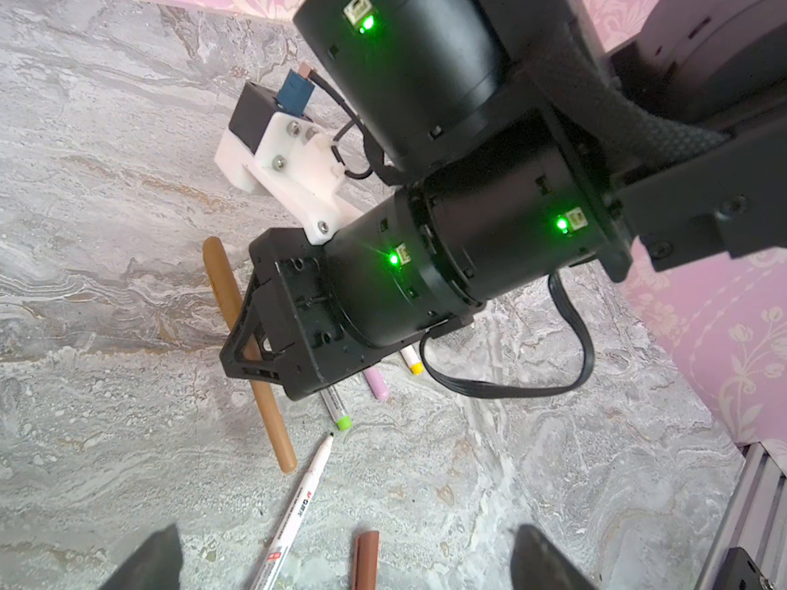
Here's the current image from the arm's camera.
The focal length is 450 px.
**What about the tan-brown pen, within 41 centimeters of the jaw tips?**
Yep

**Where does the loose brown pen cap sit laterally compared with the fingertips? Answer in a sentence.**
The lateral move that lines the hand up with the loose brown pen cap is 1.3 centimeters to the right.

**Would the jaws have to travel up or down in the wrist-cam image to be aimed directly at the loose brown pen cap? Answer in a sentence.**
To point straight at the loose brown pen cap, the robot's hand shifts in its camera picture down.

